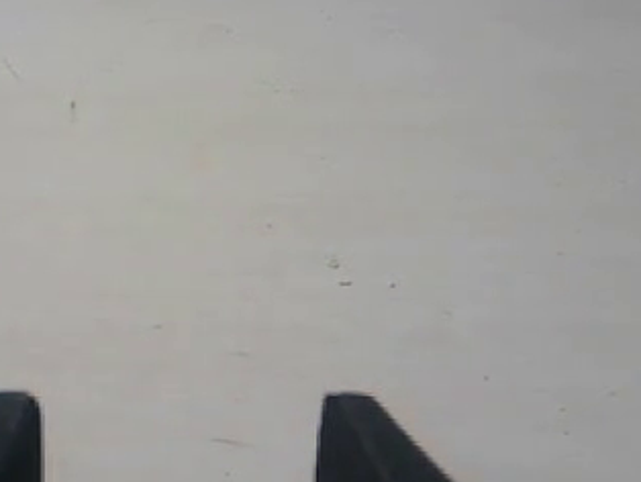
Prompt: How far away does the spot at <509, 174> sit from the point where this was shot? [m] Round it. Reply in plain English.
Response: Looking through the camera, the spot at <509, 174> is about 0.47 m away.

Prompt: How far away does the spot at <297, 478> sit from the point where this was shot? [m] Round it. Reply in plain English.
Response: Looking through the camera, the spot at <297, 478> is about 0.33 m away.

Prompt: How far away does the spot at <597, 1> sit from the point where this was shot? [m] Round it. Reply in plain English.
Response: Looking through the camera, the spot at <597, 1> is about 0.63 m away.

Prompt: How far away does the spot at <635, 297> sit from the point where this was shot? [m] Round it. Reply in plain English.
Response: Looking through the camera, the spot at <635, 297> is about 0.41 m away.

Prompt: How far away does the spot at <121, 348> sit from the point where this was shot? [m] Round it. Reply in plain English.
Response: Looking through the camera, the spot at <121, 348> is about 0.37 m away.

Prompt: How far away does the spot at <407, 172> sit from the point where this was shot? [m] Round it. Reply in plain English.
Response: Looking through the camera, the spot at <407, 172> is about 0.47 m away.

